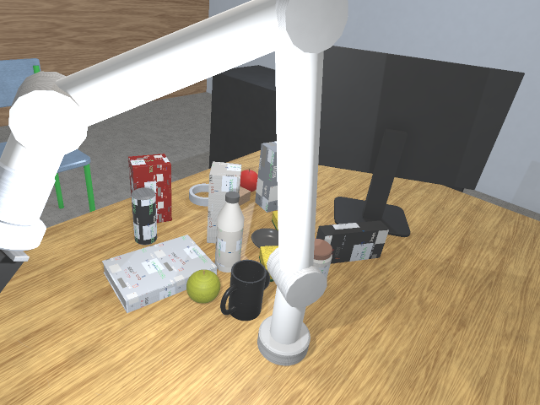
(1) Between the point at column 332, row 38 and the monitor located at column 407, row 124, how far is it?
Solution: around 68.1 cm
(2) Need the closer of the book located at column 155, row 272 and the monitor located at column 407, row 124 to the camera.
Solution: the book
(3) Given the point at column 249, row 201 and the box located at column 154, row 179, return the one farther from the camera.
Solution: the point at column 249, row 201
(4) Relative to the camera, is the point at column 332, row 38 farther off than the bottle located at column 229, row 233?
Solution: no
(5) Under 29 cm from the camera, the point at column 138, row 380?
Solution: no
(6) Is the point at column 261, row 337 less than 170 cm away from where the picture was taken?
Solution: yes
